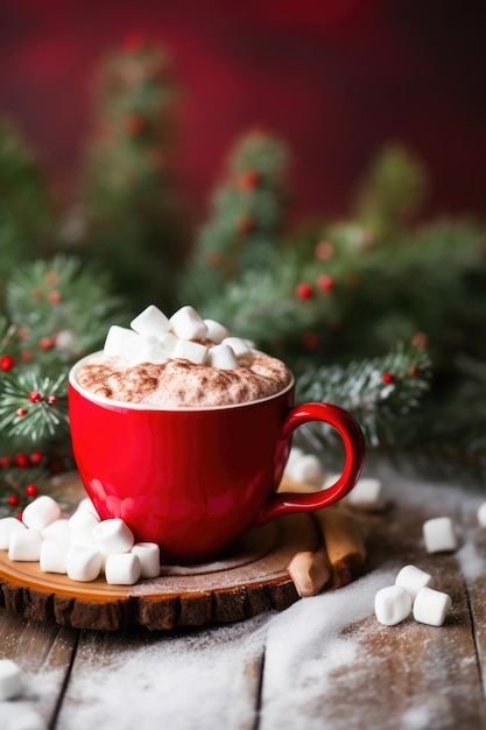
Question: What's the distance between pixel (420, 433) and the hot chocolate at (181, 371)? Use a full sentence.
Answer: The distance separating pixel (420, 433) and the hot chocolate at (181, 371) is roughly 0.213 metres.

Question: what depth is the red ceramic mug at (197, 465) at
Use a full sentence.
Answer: From where the picture was taken, the red ceramic mug at (197, 465) is about 0.594 metres away.

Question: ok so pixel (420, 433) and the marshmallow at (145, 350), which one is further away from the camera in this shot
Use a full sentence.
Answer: Checking pixel (420, 433) against the marshmallow at (145, 350), the farther from the camera turns out to be pixel (420, 433).

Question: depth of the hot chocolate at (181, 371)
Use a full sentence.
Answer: Relative to the camera, the hot chocolate at (181, 371) sits at a depth of 0.599 metres.

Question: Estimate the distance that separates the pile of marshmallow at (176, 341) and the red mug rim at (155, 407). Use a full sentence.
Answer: The red mug rim at (155, 407) lies at a distance from the pile of marshmallow at (176, 341) of about 0.048 metres.

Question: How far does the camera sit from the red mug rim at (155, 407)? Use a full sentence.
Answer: The red mug rim at (155, 407) appears at a camera distance of 0.586 metres.

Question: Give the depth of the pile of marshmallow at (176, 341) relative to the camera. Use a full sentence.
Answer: From the lens, the pile of marshmallow at (176, 341) is about 0.624 metres away.

